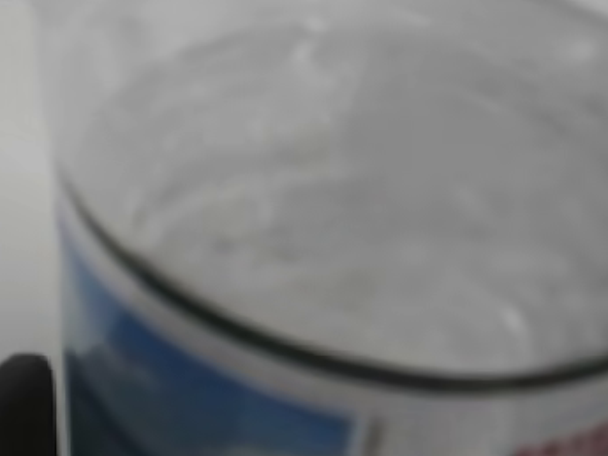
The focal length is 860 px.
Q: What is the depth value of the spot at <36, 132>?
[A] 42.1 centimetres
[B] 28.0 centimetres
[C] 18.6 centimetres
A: [B] 28.0 centimetres
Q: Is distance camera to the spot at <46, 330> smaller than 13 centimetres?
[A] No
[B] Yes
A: [A] No
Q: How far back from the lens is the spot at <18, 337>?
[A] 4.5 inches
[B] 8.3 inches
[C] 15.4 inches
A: [B] 8.3 inches
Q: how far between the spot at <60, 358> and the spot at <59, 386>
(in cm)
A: 0.8 centimetres
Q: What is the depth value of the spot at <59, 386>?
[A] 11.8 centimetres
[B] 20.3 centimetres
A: [B] 20.3 centimetres
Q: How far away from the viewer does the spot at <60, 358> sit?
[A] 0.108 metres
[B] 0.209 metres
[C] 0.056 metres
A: [B] 0.209 metres
